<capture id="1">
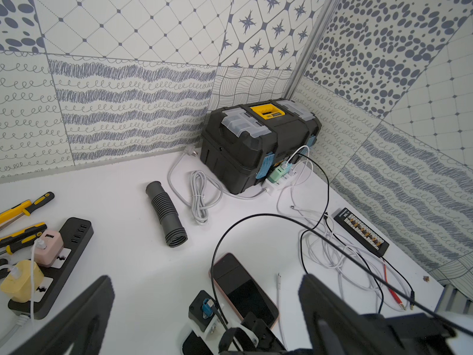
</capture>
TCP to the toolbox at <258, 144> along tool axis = 42.1 cm
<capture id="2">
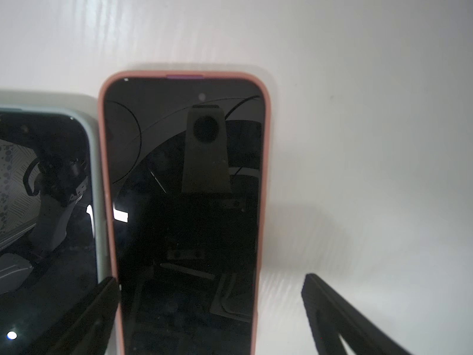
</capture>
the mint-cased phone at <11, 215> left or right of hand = left
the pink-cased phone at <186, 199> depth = 9.6 cm
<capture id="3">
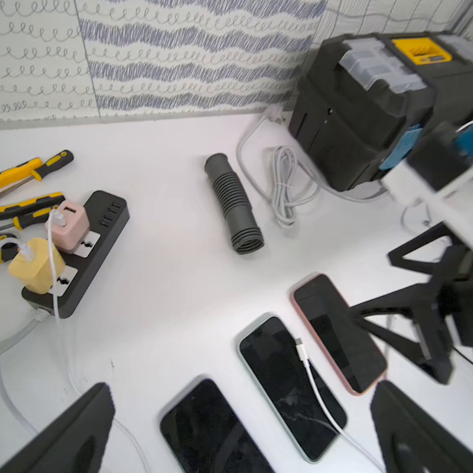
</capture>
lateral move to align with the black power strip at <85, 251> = left: 19.4 cm
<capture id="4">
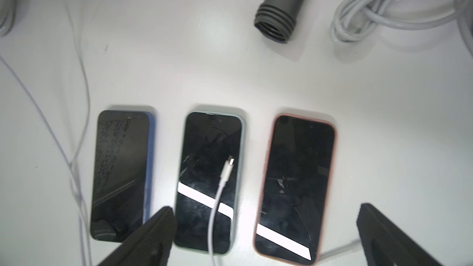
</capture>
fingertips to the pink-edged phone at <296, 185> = 13.6 cm
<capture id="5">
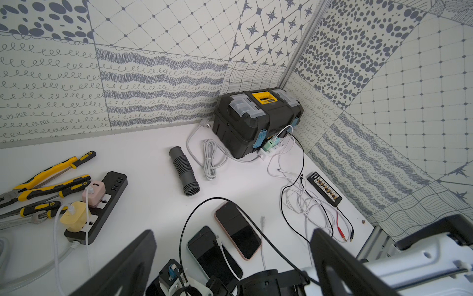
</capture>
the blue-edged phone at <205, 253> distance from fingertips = 38.5 cm
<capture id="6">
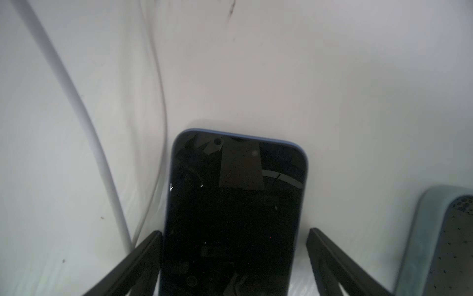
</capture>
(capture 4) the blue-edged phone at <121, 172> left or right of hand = left
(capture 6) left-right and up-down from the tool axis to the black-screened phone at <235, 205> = right: 0.0 cm and up: 2.0 cm
